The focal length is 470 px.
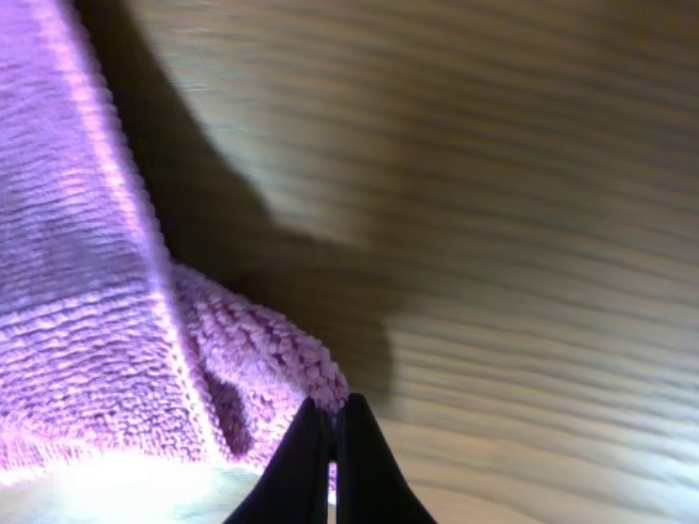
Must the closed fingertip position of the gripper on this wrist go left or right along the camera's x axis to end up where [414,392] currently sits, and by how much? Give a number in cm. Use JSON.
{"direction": "right", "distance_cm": 2.1}

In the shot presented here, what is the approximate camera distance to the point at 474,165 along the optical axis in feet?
0.336

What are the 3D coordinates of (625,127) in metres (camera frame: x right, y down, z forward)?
(0.058, -0.028, 0.101)

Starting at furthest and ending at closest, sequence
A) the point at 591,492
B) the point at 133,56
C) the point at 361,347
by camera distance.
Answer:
the point at 591,492, the point at 361,347, the point at 133,56

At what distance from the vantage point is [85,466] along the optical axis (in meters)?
0.127

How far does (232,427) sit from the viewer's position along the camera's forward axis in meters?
0.118

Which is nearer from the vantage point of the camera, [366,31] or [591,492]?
[366,31]

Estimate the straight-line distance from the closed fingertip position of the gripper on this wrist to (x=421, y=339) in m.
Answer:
0.035

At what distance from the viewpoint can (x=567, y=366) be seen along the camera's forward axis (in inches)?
4.80

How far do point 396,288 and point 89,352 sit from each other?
7.6 cm

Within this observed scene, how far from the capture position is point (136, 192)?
0.326ft

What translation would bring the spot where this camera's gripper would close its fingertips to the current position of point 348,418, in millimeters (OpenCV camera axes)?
(4, -8, -15)

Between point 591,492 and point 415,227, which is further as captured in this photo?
point 591,492

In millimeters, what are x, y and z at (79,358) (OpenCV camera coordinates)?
(-66, 24, 112)

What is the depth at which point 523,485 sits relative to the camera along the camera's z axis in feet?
0.446

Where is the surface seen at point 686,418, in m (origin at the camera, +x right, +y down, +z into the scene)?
(0.090, 0.042, 0.129)

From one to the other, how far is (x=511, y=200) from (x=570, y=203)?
0.043 ft

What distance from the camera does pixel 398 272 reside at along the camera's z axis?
0.364 ft

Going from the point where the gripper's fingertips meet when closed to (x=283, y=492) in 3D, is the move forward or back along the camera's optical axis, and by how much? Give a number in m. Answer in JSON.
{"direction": "back", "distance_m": 0.037}

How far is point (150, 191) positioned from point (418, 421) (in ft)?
0.290

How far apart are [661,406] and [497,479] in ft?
0.156

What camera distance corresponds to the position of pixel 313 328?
4.55 inches

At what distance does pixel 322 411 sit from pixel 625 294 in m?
0.079

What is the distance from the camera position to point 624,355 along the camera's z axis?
0.121 m

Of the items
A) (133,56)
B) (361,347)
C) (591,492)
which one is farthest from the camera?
(591,492)

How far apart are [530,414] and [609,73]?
84 mm
